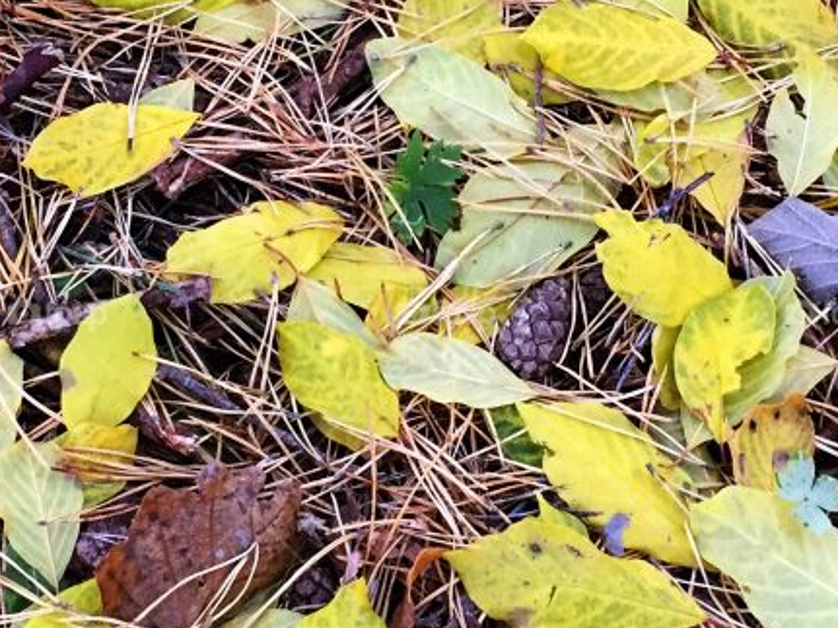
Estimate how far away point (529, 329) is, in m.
0.785
